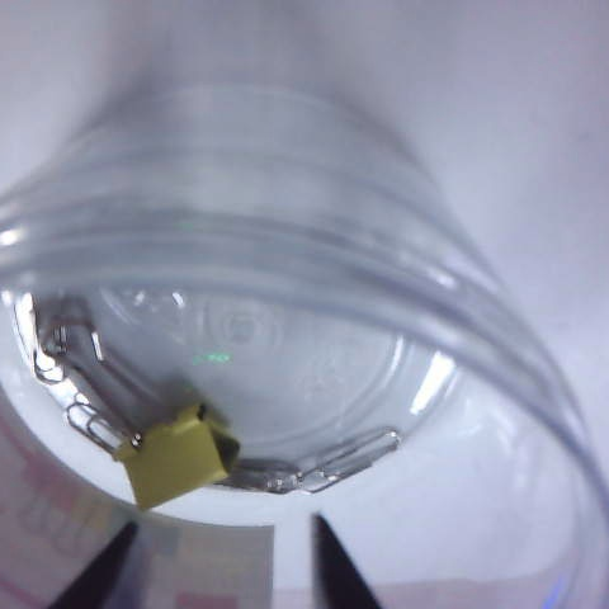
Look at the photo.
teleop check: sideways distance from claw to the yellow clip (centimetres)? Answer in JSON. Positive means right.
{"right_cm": -1.3}

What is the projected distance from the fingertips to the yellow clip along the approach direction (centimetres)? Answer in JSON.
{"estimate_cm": 3.5}

